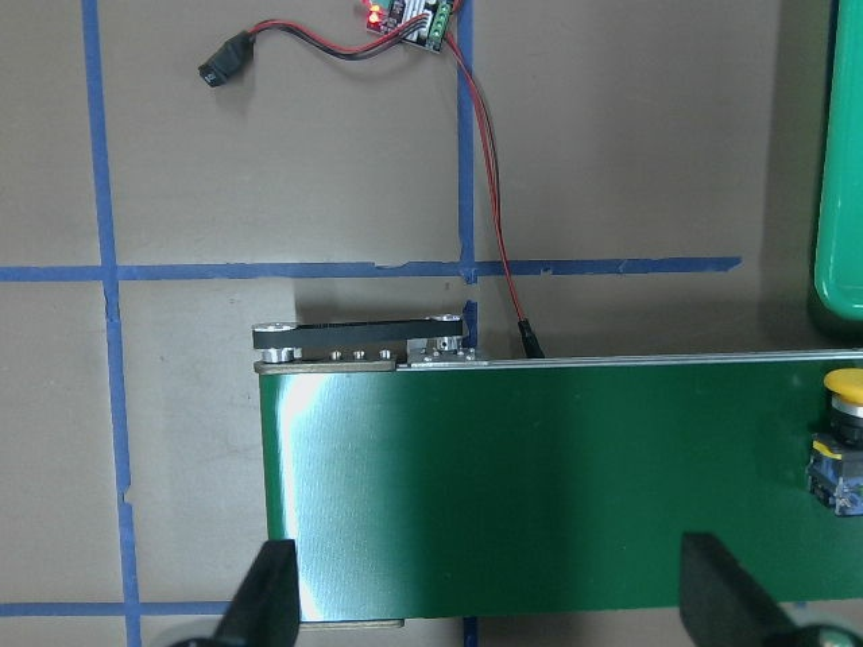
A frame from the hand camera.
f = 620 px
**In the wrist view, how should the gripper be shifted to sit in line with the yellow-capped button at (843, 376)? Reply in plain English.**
I'd say 0.220 meters right and 0.008 meters up.

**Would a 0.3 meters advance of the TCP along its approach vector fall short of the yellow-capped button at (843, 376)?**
nope

